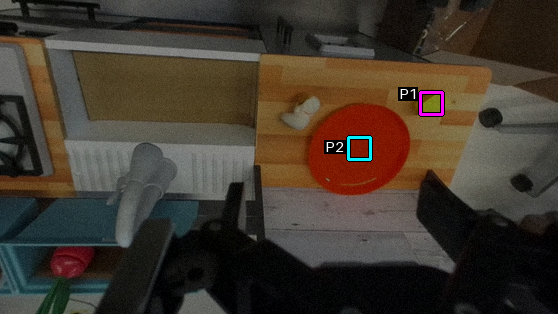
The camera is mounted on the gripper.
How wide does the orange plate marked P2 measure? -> about 7.3in
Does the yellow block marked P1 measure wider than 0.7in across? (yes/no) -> yes
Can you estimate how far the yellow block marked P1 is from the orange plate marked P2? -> about 5.6in
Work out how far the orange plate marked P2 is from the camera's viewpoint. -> about 23.3in
